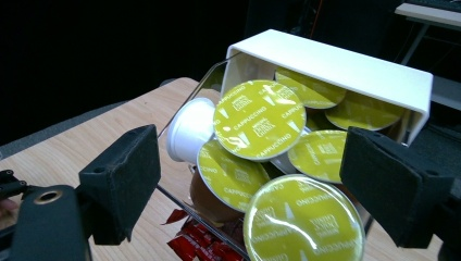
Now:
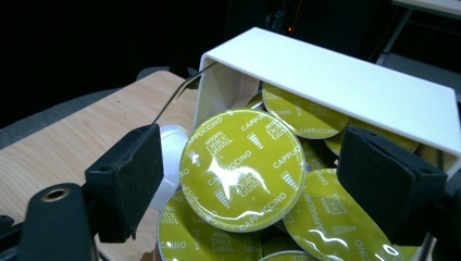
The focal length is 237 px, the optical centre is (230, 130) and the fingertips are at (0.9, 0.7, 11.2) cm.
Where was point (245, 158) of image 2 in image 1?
[261, 112]
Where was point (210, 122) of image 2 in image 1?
[235, 89]
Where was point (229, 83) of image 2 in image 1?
[249, 71]
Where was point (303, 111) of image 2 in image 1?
[307, 88]
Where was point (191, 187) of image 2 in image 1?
[222, 131]
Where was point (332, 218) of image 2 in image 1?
[325, 155]
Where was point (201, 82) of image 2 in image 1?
[227, 67]
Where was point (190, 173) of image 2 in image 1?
[221, 123]
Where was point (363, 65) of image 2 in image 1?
[362, 56]
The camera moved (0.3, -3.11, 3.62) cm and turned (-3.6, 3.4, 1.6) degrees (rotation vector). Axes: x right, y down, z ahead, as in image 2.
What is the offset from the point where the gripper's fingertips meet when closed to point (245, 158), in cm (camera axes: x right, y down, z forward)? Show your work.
Same point in image 1: (261, 112)
Lens distortion: small
With the camera's turn undone = (261, 112) rotated by (3.6, -3.4, -1.6) degrees = (246, 96)
Shift in y = 96 − 158 = -62 px
Pixels from centre = 96 − 130 = -34 px
Depth = (focal length × move down − pixels from centre × move ahead) ÷ shift = (237 × (-3.11) − (-34) × 3.62) ÷ (-62) = (-737.07 − (-123.08)) ÷ (-62) = -613.99 ÷ (-62) = 9.9 cm
Right of the camera = (x − centre x) × depth ÷ focal length = (245 − 230) × 9.9 ÷ 237 = 0.6 cm
Down from the camera = (y − centre y) × depth ÷ focal length = (158 − 130) × 9.9 ÷ 237 = 1.2 cm
Offset = (right, down, depth) − fingertips = (0.6, 1.2, 9.9) − (0.9, 0.7, 11.2) = (-0.3, 0.5, -1.3) cm
If I closed now, would that point be between the fingertips? yes
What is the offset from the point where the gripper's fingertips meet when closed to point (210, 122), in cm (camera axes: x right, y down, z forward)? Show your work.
Same point in image 1: (235, 89)
Lens distortion: small
With the camera's turn undone = (235, 89) rotated by (3.6, -3.4, -1.6) degrees = (220, 74)
Shift in y = 74 − 122 = -48 px
Pixels from centre = 74 − 130 = -56 px
Depth = (focal length × move down − pixels from centre × move ahead) ÷ shift = (237 × (-3.11) − (-56) × 3.62) ÷ (-48) = (-737.07 − (-202.72)) ÷ (-48) = -534.35 ÷ (-48) = 11.1 cm
Right of the camera = (x − centre x) × depth ÷ focal length = (210 − 230) × 11.1 ÷ 237 = -0.9 cm
Down from the camera = (y − centre y) × depth ÷ focal length = (122 − 130) × 11.1 ÷ 237 = -0.4 cm
Offset = (right, down, depth) − fingertips = (-0.9, -0.4, 11.1) − (0.9, 0.7, 11.2) = (-1.8, -1.1, -0.1) cm
If I closed now, would that point be between the fingertips? maybe
